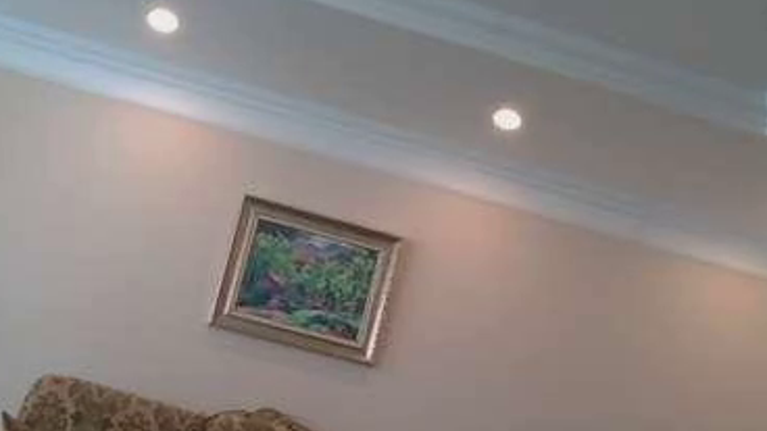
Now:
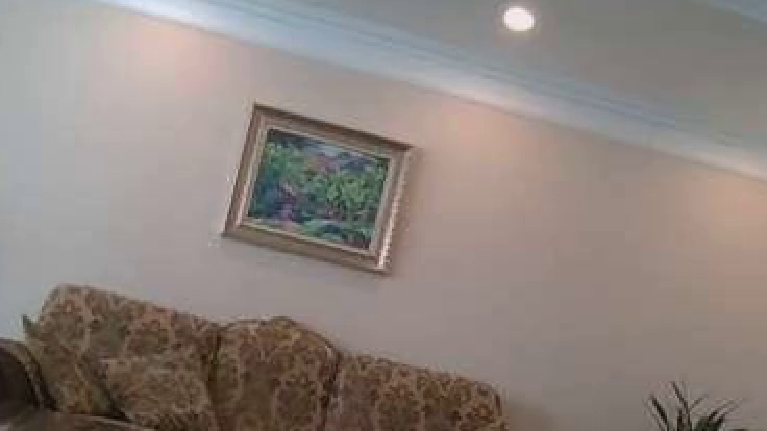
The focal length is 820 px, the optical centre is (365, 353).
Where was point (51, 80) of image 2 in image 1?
[44, 168]
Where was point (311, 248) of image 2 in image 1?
[298, 339]
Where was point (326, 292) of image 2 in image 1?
[312, 383]
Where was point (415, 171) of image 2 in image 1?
[404, 263]
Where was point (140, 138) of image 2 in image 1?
[131, 227]
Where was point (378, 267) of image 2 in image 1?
[365, 358]
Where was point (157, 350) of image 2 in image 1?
out of view
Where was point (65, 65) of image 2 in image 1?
[59, 154]
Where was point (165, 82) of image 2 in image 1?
[158, 172]
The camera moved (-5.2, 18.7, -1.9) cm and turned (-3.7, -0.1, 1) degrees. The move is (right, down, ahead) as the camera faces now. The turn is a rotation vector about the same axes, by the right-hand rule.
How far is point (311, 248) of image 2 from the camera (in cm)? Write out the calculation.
Match in image 1: (298, 339)
Lens distortion: small
Corrected for the turn = (298, 339) rotated by (3.7, 0.1, -1) degrees = (299, 287)
Shift in y = 287 - 248 = 39 px
Pixels from centre = 287 - 353 = -66 px
Depth = (focal length · move down - pixels from centre · move ahead) / shift = (820 · 18.7 - (-66) · (-1.9)) / 39 = (15334 - 125.4) / 39 = 15208.6 / 39 = 390.0 cm
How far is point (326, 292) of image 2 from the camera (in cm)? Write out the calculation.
Match in image 1: (312, 383)
Lens distortion: small
Corrected for the turn = (312, 383) rotated by (3.7, 0.1, -1) degrees = (314, 331)
Shift in y = 331 - 292 = 39 px
Pixels from centre = 331 - 353 = -22 px
Depth = (focal length · move down - pixels from centre · move ahead) / shift = (820 · 18.7 - (-22) · (-1.9)) / 39 = (15334 - 41.8) / 39 = 15292.2 / 39 = 392.1 cm
